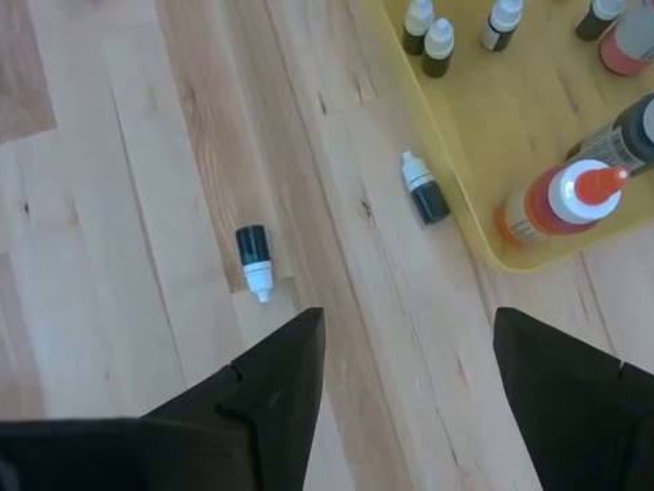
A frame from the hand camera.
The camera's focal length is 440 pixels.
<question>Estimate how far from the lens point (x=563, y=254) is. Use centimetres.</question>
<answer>25.7</answer>
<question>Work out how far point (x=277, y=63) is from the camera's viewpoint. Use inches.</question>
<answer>12.1</answer>
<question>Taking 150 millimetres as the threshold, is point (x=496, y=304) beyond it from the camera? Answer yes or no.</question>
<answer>Yes</answer>
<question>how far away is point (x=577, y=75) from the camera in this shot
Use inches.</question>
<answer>11.1</answer>
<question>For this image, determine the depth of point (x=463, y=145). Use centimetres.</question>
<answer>28.8</answer>
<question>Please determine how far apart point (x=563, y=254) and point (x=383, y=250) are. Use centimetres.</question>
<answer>11.1</answer>
